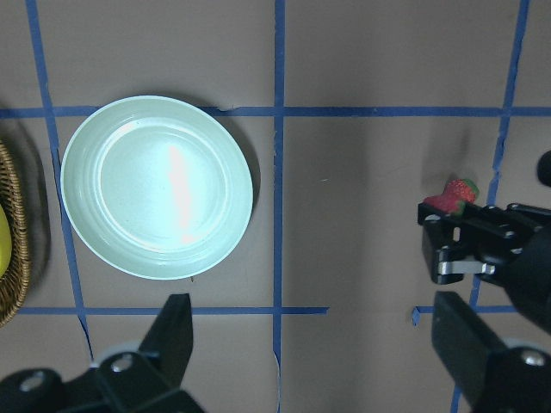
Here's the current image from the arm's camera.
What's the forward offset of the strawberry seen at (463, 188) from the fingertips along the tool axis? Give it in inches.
10.6 inches
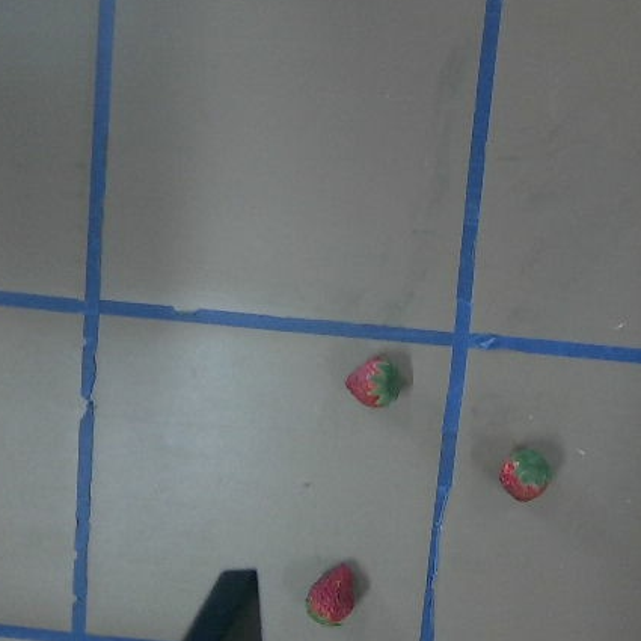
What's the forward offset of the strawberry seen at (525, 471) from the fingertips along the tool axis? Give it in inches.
10.9 inches
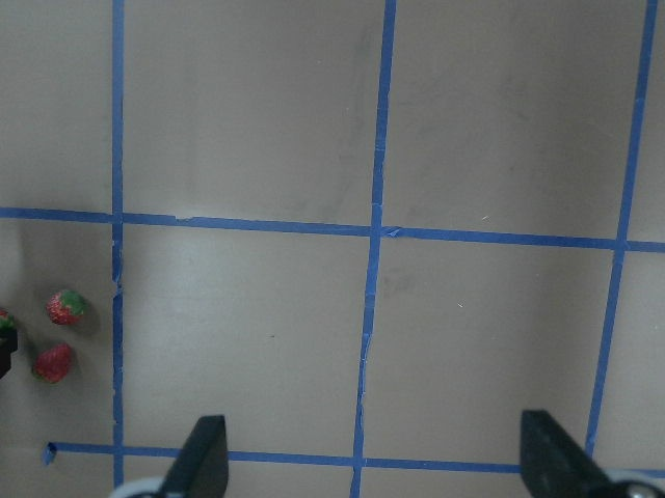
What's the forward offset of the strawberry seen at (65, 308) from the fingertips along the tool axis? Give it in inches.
10.8 inches
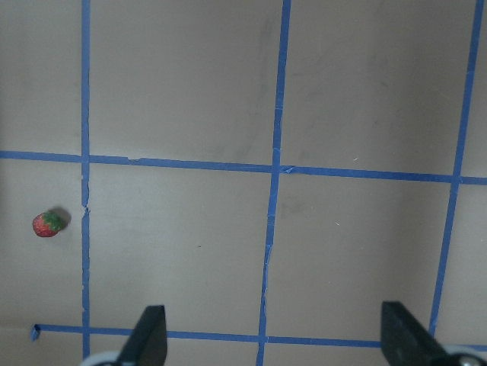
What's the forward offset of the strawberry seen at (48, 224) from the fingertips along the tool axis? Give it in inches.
10.7 inches
